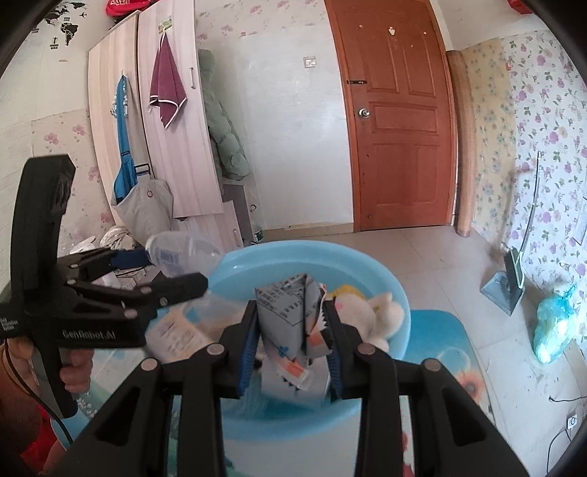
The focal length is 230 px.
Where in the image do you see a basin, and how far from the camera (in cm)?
(391, 287), 20.0 centimetres
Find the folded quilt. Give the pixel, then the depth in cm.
Not in the image
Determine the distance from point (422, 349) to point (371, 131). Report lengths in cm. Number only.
148.7
